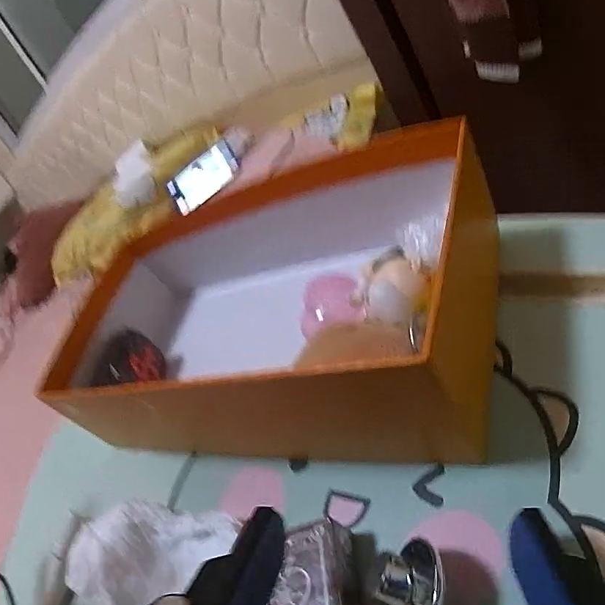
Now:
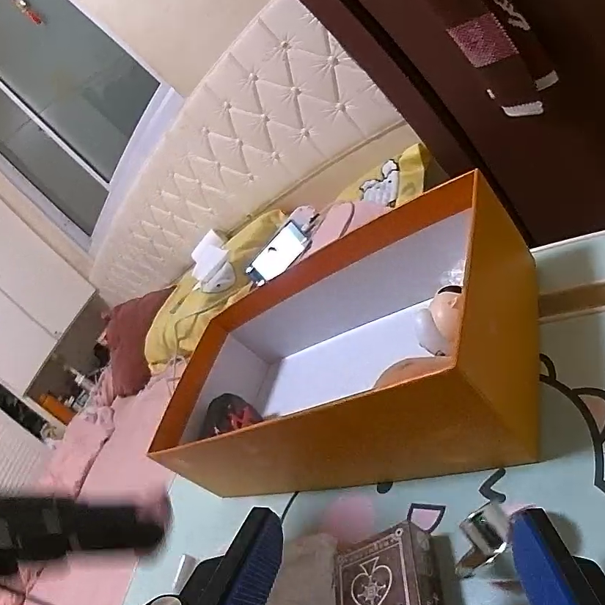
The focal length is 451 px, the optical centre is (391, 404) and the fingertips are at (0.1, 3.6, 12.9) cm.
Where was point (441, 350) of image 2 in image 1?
[397, 322]
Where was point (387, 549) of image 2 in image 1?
[305, 550]
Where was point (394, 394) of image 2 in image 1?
[344, 377]
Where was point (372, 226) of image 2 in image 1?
[319, 166]
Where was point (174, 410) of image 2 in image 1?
[70, 345]
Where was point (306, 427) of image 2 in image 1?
[224, 392]
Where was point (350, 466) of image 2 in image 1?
[262, 437]
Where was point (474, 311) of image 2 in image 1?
[448, 292]
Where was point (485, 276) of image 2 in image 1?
[460, 250]
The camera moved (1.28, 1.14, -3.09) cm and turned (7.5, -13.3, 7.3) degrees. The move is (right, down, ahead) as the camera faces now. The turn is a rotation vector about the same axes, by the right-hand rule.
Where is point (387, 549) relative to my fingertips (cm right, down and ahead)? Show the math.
Same point in image 1: (305, 550)
Lens distortion: small
Corrected for the turn = (305, 550) rotated by (-7.5, 13.3, -7.3) degrees = (433, 620)
Parallax in y = 620 - 549 = 71 px
Pixels from centre = 620 - 404 = 216 px
Depth = (focal length * move down - pixels from centre * move ahead) / parallax = (451 * 1.14 - 216 * (-3.09)) / 71 = (514.14 - (-667.44)) / 71 = 1181.58 / 71 = 16.6 cm
Right of the camera: about -0.2 cm
Down from the camera: about 5.6 cm
From the fingertips = (right, down, depth) - fingertips = (-0.2, 5.6, 16.6) - (0.1, 3.6, 12.9) = (-0.3, 2.0, 3.7) cm
Would closing now pinch that exact spot? no
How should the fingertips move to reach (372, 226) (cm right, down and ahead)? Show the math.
Same point in image 1: (319, 166)
Lens distortion: too large to triangulate
Estimated depth: about 23.6 cm
Right of the camera: about -1.1 cm
Down from the camera: about -9.8 cm
From the fingertips = (right, down, depth) - fingertips = (-1.1, -9.8, 23.6) - (0.1, 3.6, 12.9) = (-1.2, -13.4, 10.7) cm
Would closing now pinch that exact spot? no
